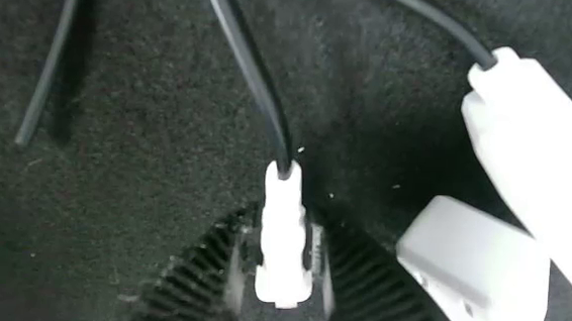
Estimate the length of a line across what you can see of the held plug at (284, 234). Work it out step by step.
True size ≈ 1.1 cm
Endpoints: (259, 233), (305, 236)
Size in the image = √((305 − 259)² + (236 − 233)²) = 46 px
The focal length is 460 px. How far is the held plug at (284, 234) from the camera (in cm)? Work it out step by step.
Distance from the camera = focal length × true size / size in the image = 460 × 1.1 / 46 = 11.0 cm
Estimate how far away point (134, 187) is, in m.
0.124
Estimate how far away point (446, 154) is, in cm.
11.5
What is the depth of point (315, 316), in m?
0.152
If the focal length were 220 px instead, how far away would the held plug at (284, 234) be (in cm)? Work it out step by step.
Distance from the camera = focal length × true size / size in the image = 220 × 1.1 / 46 = 5.3 cm
